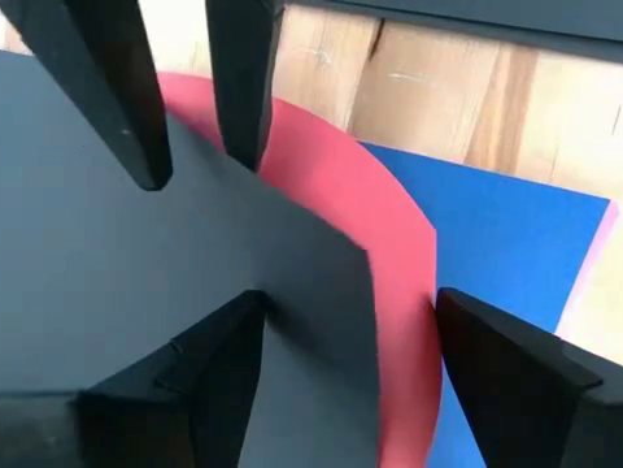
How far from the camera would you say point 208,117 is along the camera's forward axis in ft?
0.387

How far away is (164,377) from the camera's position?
6.1 cm

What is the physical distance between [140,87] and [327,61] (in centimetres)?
8.9

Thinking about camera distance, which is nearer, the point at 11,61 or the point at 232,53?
the point at 232,53

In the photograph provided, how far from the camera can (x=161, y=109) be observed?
0.303 feet

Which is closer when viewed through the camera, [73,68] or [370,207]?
[73,68]

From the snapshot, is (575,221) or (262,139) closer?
(262,139)

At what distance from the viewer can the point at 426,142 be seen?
5.90 inches

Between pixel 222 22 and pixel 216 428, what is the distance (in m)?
0.067

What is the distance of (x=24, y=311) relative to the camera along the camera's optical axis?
8.22 inches

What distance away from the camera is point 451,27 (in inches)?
5.62

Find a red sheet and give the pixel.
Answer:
[397, 261]

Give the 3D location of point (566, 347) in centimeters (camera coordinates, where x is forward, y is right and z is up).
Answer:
(7.2, 4.4, -2.0)

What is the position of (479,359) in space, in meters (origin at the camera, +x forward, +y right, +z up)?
(0.083, 0.034, -0.025)

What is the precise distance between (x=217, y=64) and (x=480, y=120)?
10.4cm

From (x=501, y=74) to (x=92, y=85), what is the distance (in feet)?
0.411

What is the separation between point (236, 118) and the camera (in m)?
0.079

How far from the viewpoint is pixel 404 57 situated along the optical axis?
14.9 centimetres
